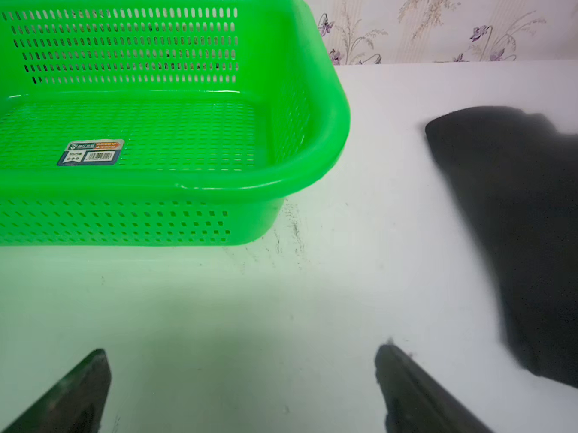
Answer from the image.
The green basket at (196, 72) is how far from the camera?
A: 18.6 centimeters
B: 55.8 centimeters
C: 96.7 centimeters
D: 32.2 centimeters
D
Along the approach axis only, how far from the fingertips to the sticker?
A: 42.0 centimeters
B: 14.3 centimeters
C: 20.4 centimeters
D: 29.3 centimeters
C
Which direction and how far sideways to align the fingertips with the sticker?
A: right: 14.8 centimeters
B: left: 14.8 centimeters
B
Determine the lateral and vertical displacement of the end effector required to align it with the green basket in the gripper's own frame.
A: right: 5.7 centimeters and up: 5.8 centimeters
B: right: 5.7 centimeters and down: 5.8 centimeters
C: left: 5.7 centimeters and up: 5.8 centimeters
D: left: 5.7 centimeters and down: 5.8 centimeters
C
